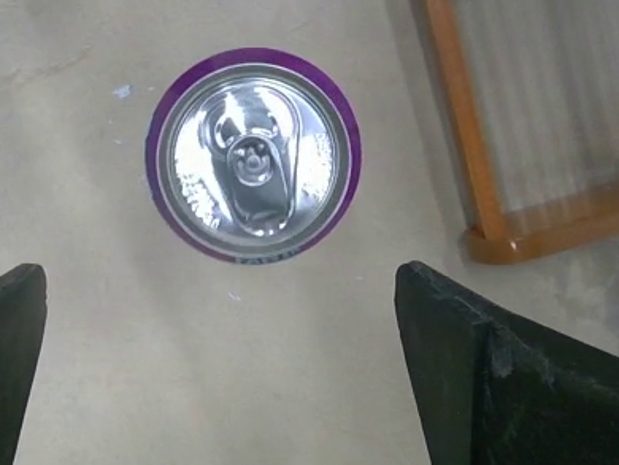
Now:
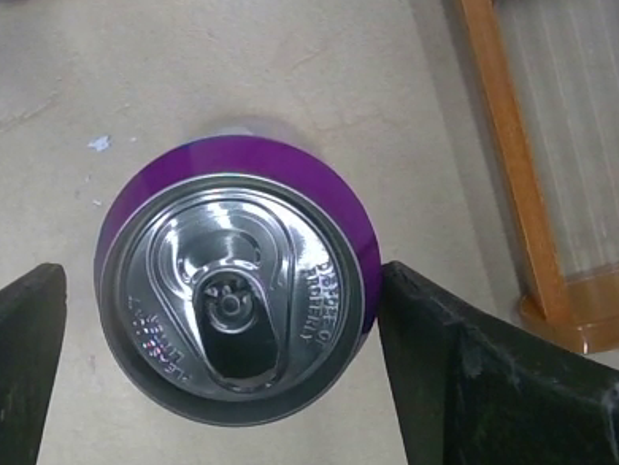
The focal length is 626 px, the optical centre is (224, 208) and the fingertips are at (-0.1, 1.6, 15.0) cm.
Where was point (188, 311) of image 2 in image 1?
[222, 170]
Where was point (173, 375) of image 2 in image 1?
[208, 220]
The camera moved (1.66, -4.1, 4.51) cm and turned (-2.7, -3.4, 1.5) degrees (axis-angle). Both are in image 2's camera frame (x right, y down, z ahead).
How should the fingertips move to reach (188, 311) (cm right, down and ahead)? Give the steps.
In image 1: (222, 170)
Lens distortion: small
With the camera's turn undone = (222, 170) rotated by (2.7, 3.4, -1.5) degrees = (258, 140)
Disparity in y = 140 - 311 = -171 px
Pixels from centre = 140 - 208 = -68 px
Depth = (focal length * move down - pixels from centre * move ahead) / disparity = (626 * (-4.1) - (-68) * 4.51) / (-171) = (-2566.6 - (-306.68)) / (-171) = -2259.92 / (-171) = 13.2 cm
Right of the camera = (x - centre x) * depth / focal length = (188 - 224) * 13.2 / 626 = -0.8 cm
Down from the camera = (y - centre y) * depth / focal length = (311 - 208) * 13.2 / 626 = 2.2 cm
Offset = (right, down, depth) - fingertips = (-0.8, 2.2, 13.2) - (-0.1, 1.6, 15.0) = (-0.7, 0.6, -1.8) cm
Would closing now pinch that exact spot? maybe
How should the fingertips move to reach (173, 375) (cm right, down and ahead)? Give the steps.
In image 1: (208, 220)
Lens distortion: small
With the camera's turn undone = (208, 220) rotated by (2.7, 3.4, -1.5) degrees = (245, 190)
Disparity in y = 190 - 375 = -185 px
Pixels from centre = 190 - 208 = -18 px
Depth = (focal length * move down - pixels from centre * move ahead) / disparity = (626 * (-4.1) - (-18) * 4.51) / (-185) = (-2566.6 - (-81.18)) / (-185) = -2485.42 / (-185) = 13.4 cm
Right of the camera = (x - centre x) * depth / focal length = (173 - 224) * 13.4 / 626 = -1.1 cm
Down from the camera = (y - centre y) * depth / focal length = (375 - 208) * 13.4 / 626 = 3.6 cm
Offset = (right, down, depth) - fingertips = (-1.1, 3.6, 13.4) - (-0.1, 1.6, 15.0) = (-1.0, 2.0, -1.6) cm
Would closing now pinch that exact spot? yes
